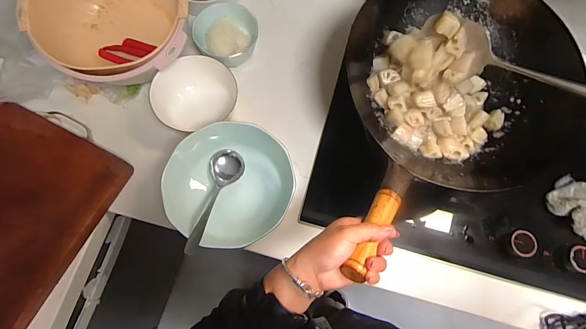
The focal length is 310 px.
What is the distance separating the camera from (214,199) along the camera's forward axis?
53.9 centimetres

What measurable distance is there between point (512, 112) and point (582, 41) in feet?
0.973

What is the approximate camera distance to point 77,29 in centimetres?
60.1

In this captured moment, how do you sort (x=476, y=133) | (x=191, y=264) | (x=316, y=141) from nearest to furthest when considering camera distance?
1. (x=476, y=133)
2. (x=316, y=141)
3. (x=191, y=264)

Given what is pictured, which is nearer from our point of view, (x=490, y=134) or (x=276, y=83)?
(x=490, y=134)

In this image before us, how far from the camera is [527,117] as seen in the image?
522 mm

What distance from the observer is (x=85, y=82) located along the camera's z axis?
0.593 meters

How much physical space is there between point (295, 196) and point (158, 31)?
17.30 inches

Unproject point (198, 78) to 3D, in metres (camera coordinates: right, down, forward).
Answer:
(-0.177, -0.162, 0.588)

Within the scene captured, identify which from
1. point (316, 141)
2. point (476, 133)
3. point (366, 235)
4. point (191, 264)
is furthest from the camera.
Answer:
point (191, 264)

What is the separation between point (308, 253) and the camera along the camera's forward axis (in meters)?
0.342

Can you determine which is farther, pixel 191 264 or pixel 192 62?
pixel 191 264

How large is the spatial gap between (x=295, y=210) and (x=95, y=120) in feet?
1.418

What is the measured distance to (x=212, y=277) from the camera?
1.209 m

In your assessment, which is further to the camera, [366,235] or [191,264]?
[191,264]

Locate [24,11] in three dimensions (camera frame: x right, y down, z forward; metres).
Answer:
(-0.453, -0.260, 0.529)

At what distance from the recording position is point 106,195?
54.3cm

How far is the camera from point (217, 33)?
62.2cm

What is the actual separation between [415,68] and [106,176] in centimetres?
54.2

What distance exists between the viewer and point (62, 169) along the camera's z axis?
57.0 cm

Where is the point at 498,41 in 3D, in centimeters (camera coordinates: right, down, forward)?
(36.4, -21.9, 55.5)

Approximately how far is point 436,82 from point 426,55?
4.8 centimetres

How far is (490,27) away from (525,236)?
370mm
